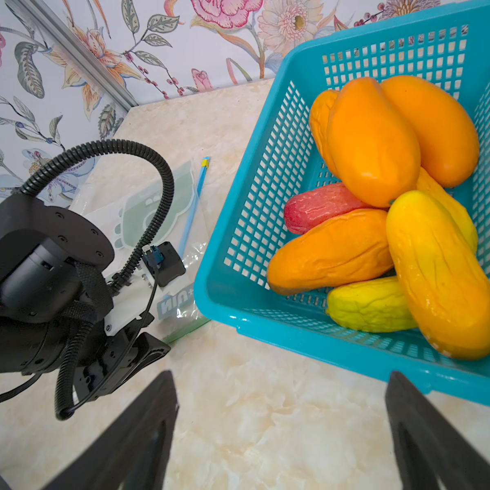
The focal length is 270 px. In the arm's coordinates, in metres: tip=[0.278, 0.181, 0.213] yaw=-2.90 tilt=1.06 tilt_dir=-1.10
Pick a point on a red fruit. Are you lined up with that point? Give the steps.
Red fruit: pixel (328, 201)
Where the gripper would land, going straight down: (368, 408)
Error right in the image ≈ -0.009 m
Error up in the image ≈ 0.182 m
Image right, in the arm's axes = (cos(yaw), sin(yaw)) = (cos(-2.90), sin(-2.90)) = (-0.971, -0.239)
Image up, in the arm's axes = (-sin(yaw), cos(yaw)) = (0.239, -0.971)
Move = error right · image right + error up · image up = -0.009 · (-0.971, -0.239) + 0.182 · (0.239, -0.971) = (0.052, -0.175) m
New position = tip + move = (0.278, 0.181) + (0.052, -0.175) = (0.330, 0.006) m
Length of the move = √(0.052² + (-0.175)²) = 0.183 m
Lined up (within 0.02 m)? 0.183 ≥ 0.02, so no
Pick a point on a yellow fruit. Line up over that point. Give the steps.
Yellow fruit: pixel (447, 290)
Where the gripper would land, going straight down: (368, 408)
Error right in the image ≈ 0.074 m
Error up in the image ≈ 0.061 m
Image right, in the arm's axes = (cos(yaw), sin(yaw)) = (cos(-2.90), sin(-2.90)) = (-0.971, -0.239)
Image up, in the arm's axes = (-sin(yaw), cos(yaw)) = (0.239, -0.971)
Move = error right · image right + error up · image up = 0.074 · (-0.971, -0.239) + 0.061 · (0.239, -0.971) = (-0.057, -0.077) m
New position = tip + move = (0.278, 0.181) + (-0.057, -0.077) = (0.221, 0.104) m
Length of the move = √((-0.057)² + (-0.077)²) = 0.096 m
Lined up before the move (within 0.02 m)? 0.096 ≥ 0.02, so no
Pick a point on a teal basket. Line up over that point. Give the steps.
Teal basket: pixel (469, 45)
Where the gripper would land, going straight down: (368, 408)
Error right in the image ≈ 0.167 m
Error up in the image ≈ 0.314 m
Image right, in the arm's axes = (cos(yaw), sin(yaw)) = (cos(-2.90), sin(-2.90)) = (-0.971, -0.239)
Image up, in the arm's axes = (-sin(yaw), cos(yaw)) = (0.239, -0.971)
Move = error right · image right + error up · image up = 0.167 · (-0.971, -0.239) + 0.314 · (0.239, -0.971) = (-0.087, -0.345) m
New position = tip + move = (0.278, 0.181) + (-0.087, -0.345) = (0.191, -0.164) m
Length of the move = √((-0.087)² + (-0.345)²) = 0.356 m
Lined up before the move (within 0.02 m)? 0.356 ≥ 0.02, so no
